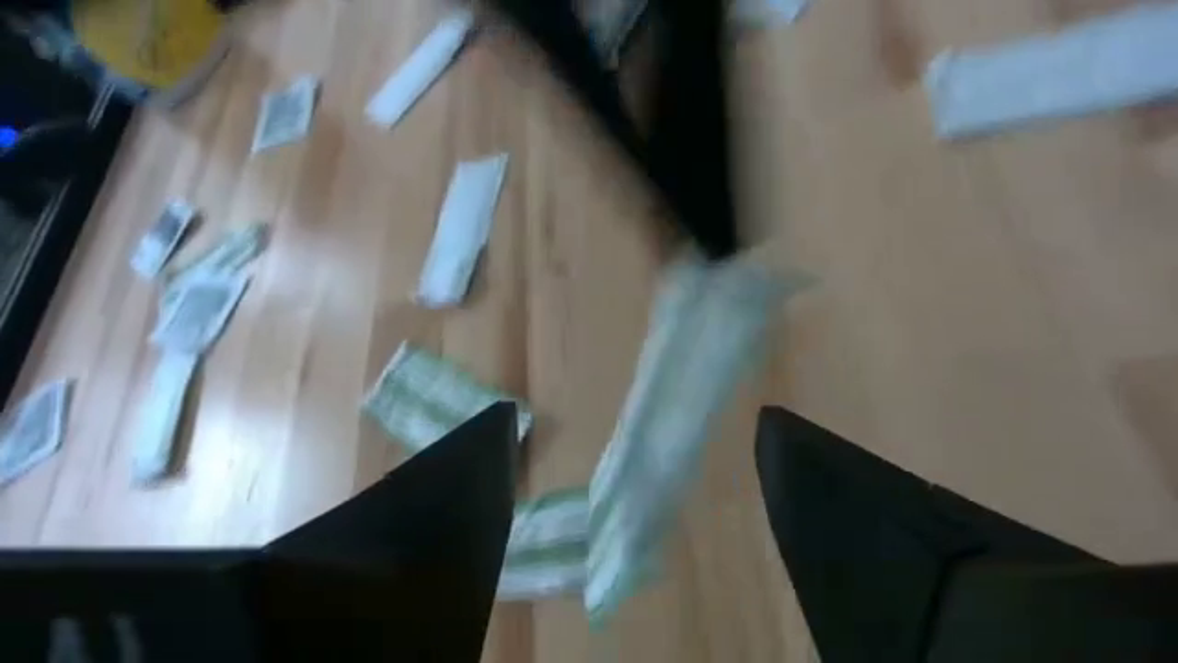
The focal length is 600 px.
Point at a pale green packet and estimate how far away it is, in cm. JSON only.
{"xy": [718, 297], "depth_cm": 22.6}
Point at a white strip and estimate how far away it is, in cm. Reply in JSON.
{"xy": [1094, 67], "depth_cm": 20.6}
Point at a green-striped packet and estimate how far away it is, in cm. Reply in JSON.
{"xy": [424, 398], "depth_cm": 26.1}
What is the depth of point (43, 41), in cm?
46.7
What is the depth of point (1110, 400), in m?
0.163
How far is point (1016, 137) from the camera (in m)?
0.206
